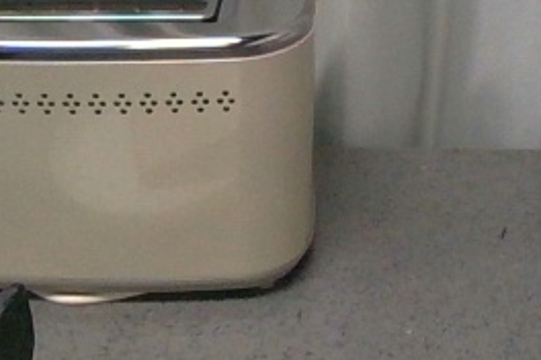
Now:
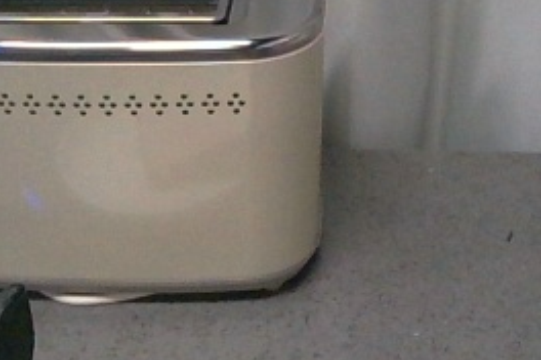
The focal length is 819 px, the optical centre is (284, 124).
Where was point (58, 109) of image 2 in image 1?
[47, 108]
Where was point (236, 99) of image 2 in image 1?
[226, 96]
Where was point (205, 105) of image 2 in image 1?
[195, 103]
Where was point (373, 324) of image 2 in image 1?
[366, 321]
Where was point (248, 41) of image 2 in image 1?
[238, 39]
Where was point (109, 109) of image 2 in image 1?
[99, 108]
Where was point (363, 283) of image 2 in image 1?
[356, 281]
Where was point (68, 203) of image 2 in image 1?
[59, 202]
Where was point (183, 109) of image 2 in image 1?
[173, 107]
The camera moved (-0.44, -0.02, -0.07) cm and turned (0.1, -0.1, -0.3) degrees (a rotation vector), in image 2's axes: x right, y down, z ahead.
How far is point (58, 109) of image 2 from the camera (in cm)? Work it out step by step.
Match in image 1: (47, 108)
Lens distortion: small
Without the rotation = (47, 108) rotated by (-0.1, 0.1, 0.3) degrees = (49, 108)
Disparity in x = 49 - 58 = -9 px, too small to triangulate
Depth by eye: about 42.8 cm
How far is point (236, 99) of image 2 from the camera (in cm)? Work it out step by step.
Match in image 1: (226, 96)
Lens distortion: small
Without the rotation = (226, 96) rotated by (-0.1, 0.1, 0.3) degrees = (228, 97)
Disparity in x = 228 - 236 = -8 px, too small to triangulate
Depth by eye: about 42.7 cm
